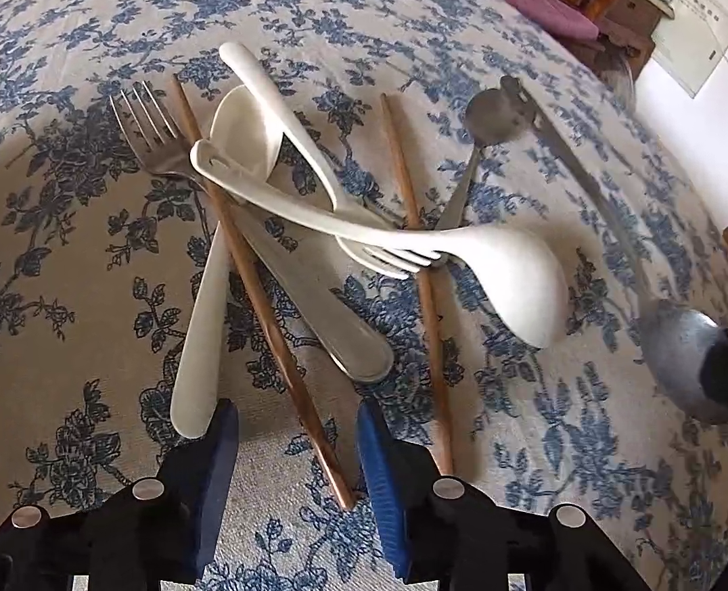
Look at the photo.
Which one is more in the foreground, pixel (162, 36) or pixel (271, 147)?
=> Pixel (162, 36) and pixel (271, 147) differ in depth, and the closer of them is pixel (271, 147).
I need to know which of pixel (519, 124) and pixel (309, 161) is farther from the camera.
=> Of pixel (519, 124) and pixel (309, 161), the more remote from the camera is pixel (519, 124).
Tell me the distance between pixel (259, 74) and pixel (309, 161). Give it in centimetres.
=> A straight line from pixel (259, 74) to pixel (309, 161) would be 5.1 centimetres long.
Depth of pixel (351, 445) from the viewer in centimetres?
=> Seen from the camera, pixel (351, 445) lies at a depth of 13.0 centimetres.
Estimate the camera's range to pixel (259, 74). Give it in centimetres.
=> The camera is separated from pixel (259, 74) by 17.0 centimetres.
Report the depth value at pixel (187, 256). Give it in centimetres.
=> The image puts pixel (187, 256) at a depth of 14.9 centimetres.
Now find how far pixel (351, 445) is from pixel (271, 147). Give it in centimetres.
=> Between pixel (271, 147) and pixel (351, 445), the distance is 12.8 centimetres.
